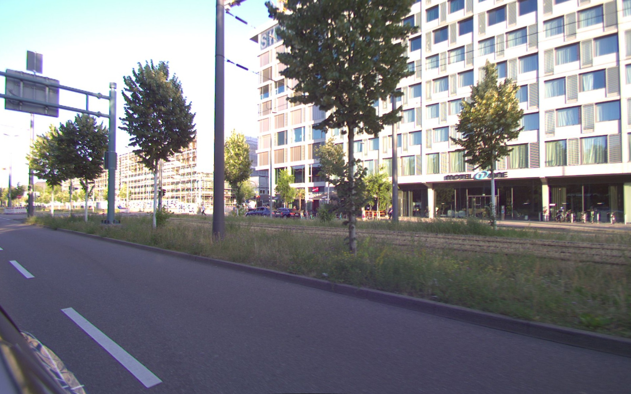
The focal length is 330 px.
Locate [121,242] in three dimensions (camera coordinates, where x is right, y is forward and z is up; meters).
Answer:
(-6.78, 11.72, -1.61)

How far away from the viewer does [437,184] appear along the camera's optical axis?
3958cm

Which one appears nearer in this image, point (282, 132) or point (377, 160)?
point (377, 160)

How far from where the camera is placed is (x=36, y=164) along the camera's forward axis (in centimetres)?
2648

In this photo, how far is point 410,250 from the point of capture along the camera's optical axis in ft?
28.9

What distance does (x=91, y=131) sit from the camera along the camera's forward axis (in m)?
19.9

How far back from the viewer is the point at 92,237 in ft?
45.6

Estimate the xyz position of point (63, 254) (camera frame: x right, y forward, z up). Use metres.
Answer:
(-7.18, 9.53, -1.67)

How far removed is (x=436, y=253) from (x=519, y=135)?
952cm

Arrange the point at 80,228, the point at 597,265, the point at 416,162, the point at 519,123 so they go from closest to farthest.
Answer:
the point at 597,265, the point at 519,123, the point at 80,228, the point at 416,162

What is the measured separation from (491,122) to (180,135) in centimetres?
1338

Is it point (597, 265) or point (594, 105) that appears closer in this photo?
point (597, 265)

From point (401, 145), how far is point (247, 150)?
68.2 feet

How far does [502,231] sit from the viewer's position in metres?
13.2

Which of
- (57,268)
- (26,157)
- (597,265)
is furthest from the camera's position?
(26,157)

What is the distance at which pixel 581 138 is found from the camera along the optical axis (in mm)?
29170

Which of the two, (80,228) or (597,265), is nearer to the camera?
(597,265)

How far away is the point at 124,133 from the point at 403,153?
32755 millimetres

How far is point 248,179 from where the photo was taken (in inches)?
1138

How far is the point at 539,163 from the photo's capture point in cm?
3096

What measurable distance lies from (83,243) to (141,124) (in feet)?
16.5

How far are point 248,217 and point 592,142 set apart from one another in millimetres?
30310

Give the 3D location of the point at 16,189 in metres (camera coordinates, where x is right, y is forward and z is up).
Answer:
(-55.97, 62.35, 1.11)
